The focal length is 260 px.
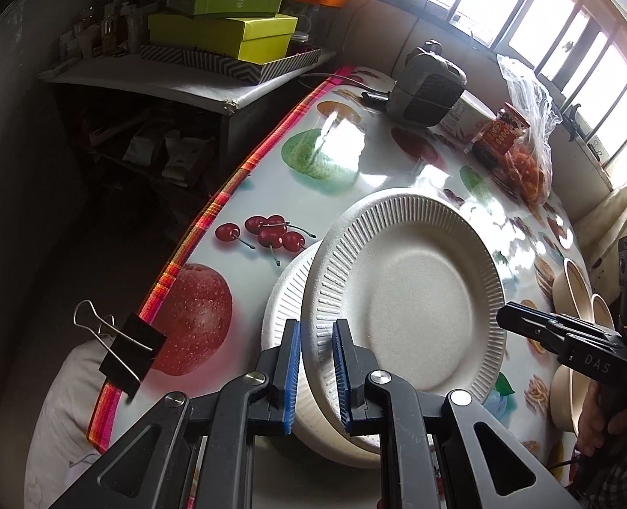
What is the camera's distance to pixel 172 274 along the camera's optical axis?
170 mm

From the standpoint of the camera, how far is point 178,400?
64 mm

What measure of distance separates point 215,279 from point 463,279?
185mm

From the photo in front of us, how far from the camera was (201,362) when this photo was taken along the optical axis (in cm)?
14.6

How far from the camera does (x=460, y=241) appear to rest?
0.592 ft

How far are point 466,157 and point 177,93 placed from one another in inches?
19.54

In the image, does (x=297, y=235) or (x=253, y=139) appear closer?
(x=297, y=235)

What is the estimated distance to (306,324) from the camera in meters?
0.121

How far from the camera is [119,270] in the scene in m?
0.714

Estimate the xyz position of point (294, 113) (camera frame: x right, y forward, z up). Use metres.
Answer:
(-0.025, 0.309, 0.184)

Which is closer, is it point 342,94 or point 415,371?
point 415,371

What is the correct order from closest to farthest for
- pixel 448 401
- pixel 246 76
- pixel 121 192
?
pixel 448 401
pixel 246 76
pixel 121 192

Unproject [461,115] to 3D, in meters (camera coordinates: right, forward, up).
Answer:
(0.283, 0.395, 0.268)

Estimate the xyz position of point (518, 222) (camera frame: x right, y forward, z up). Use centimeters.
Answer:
(35.6, 35.2, 5.8)

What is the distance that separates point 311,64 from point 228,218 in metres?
0.467

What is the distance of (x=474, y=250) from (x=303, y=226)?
0.142m

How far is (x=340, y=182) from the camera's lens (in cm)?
25.6

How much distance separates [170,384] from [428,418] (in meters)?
0.146

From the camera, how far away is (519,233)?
33.2 cm

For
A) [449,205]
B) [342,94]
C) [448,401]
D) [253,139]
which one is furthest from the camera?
[253,139]

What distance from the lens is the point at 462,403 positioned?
6.1 centimetres

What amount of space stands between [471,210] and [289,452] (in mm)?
346

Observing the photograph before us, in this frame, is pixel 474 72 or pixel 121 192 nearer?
pixel 474 72
